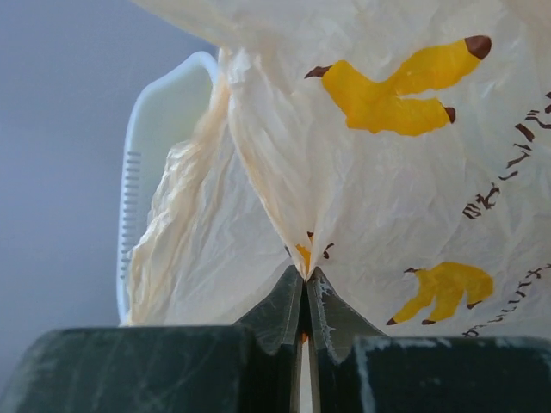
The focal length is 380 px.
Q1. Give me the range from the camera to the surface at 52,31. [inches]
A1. I'd say 23.6 in.

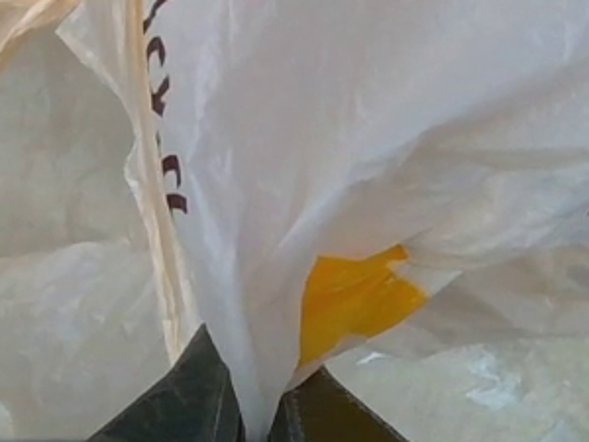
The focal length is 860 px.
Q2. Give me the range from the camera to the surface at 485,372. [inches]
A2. I'd say 11.5 in.

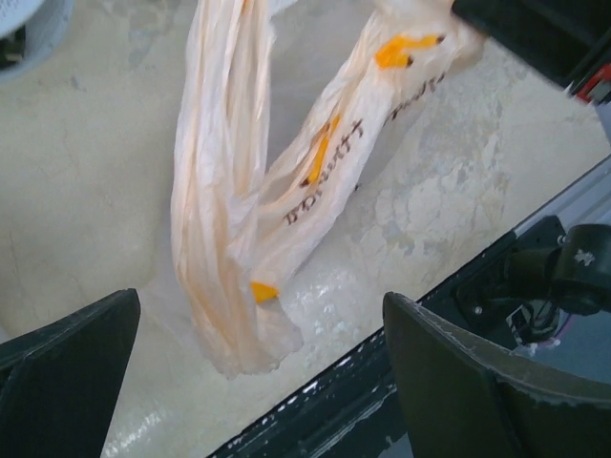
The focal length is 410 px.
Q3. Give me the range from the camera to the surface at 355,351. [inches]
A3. I'd say 17.8 in.

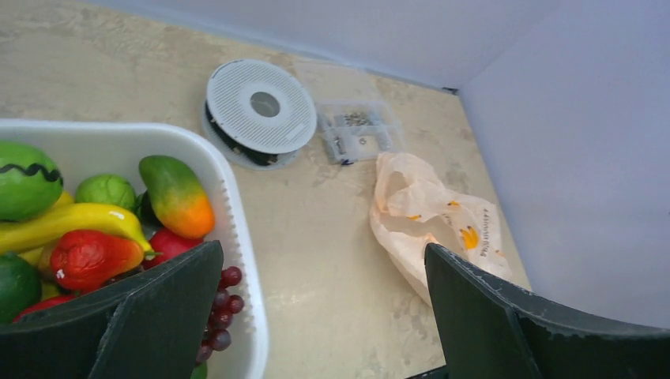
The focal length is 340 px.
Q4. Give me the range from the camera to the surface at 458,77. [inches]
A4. I'd say 41.1 in.

